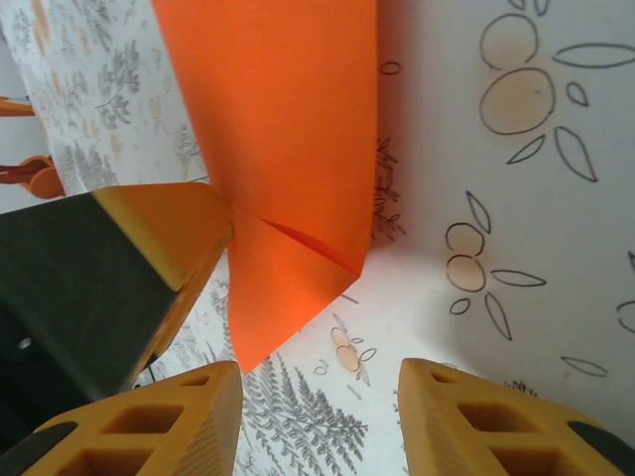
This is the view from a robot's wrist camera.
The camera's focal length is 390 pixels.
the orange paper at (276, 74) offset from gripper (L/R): 1.2 centimeters to the left
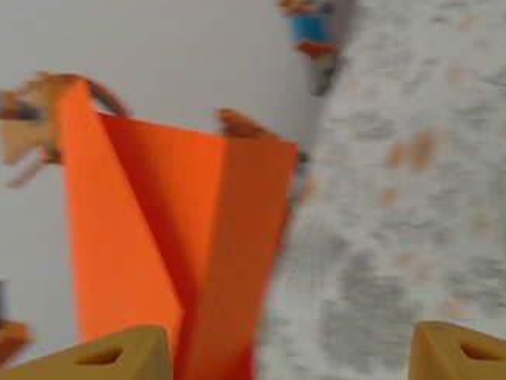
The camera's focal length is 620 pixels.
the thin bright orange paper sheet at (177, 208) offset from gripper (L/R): 3.8 centimeters to the left
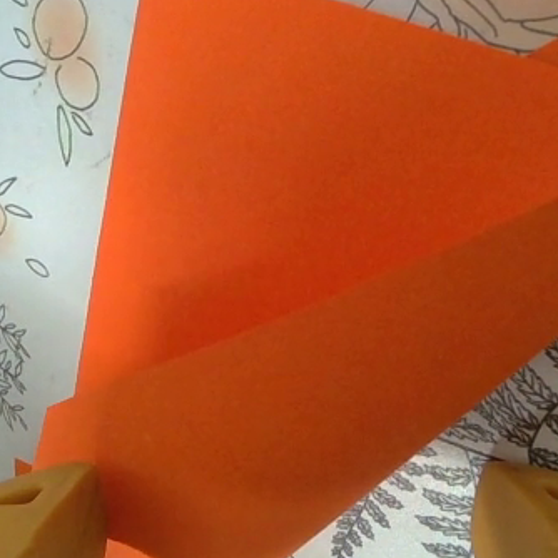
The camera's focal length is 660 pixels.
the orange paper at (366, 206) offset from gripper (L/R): 1.0 centimeters to the right
